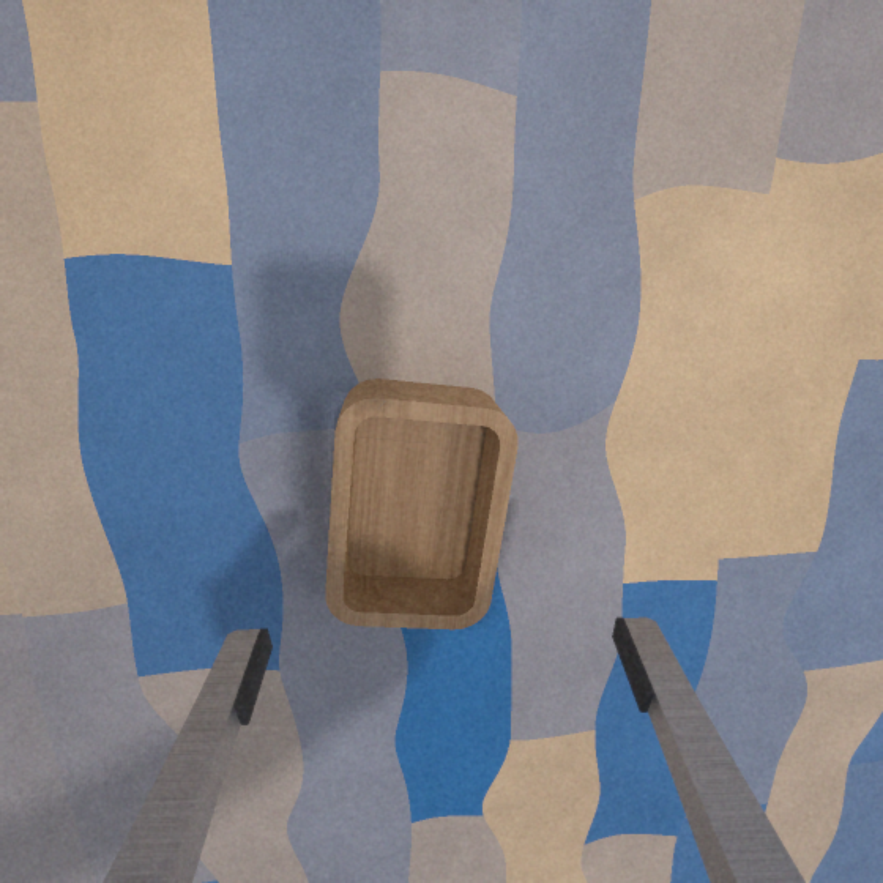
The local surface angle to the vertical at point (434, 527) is 90°.
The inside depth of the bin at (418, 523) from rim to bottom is 25 millimeters.
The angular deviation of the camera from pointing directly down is 19°.
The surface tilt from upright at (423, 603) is 0°.
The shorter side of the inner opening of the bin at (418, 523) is 50 millimeters.
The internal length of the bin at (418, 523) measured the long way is 76 millimeters.
